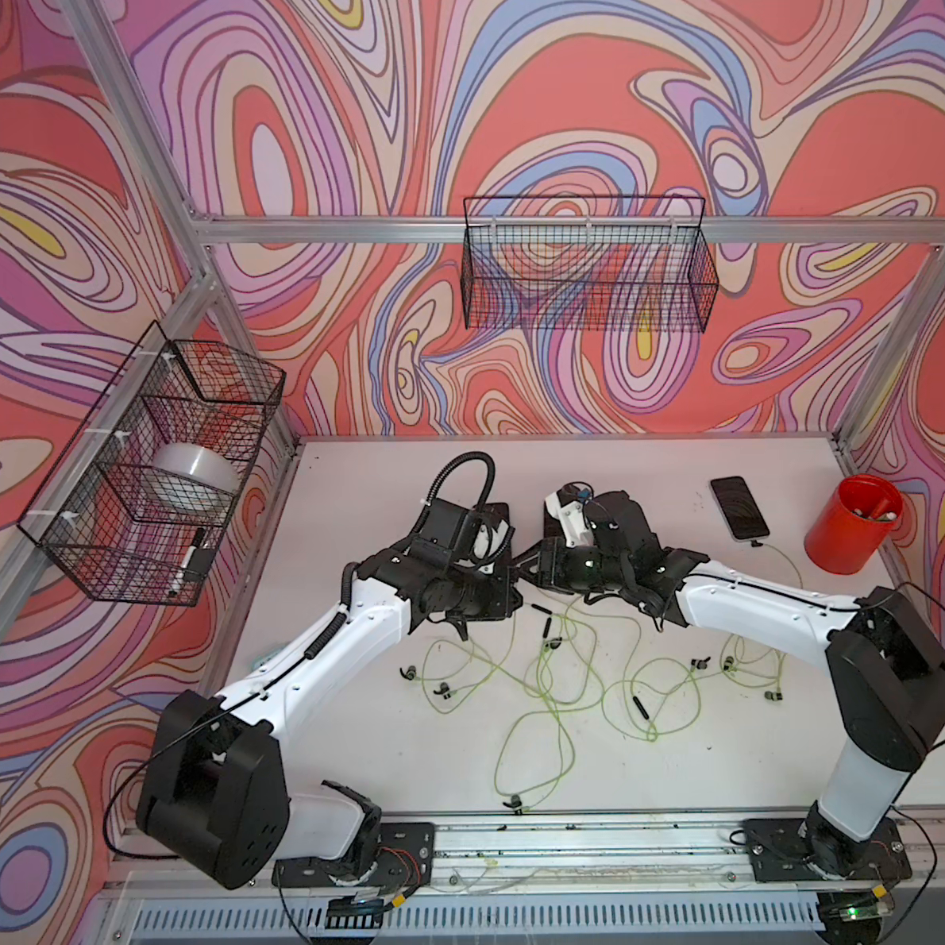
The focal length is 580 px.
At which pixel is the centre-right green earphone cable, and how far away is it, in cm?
(630, 679), 89.9 cm
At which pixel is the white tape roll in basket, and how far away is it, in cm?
(201, 463), 75.4 cm
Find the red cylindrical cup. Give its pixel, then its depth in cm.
(862, 511), 101.3 cm
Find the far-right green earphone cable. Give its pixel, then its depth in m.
(772, 691), 0.886 m
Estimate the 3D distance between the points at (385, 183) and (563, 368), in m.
0.441
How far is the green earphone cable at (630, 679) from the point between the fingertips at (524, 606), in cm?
21.8
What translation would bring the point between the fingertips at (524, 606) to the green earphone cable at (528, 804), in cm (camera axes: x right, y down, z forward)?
0.6, 26.4, -3.0
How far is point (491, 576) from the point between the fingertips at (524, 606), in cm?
10.2
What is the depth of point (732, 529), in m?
1.072
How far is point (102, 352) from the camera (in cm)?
74.2
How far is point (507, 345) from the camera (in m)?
1.104
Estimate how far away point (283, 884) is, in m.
0.727
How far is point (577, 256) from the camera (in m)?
0.976
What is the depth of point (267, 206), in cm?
89.7
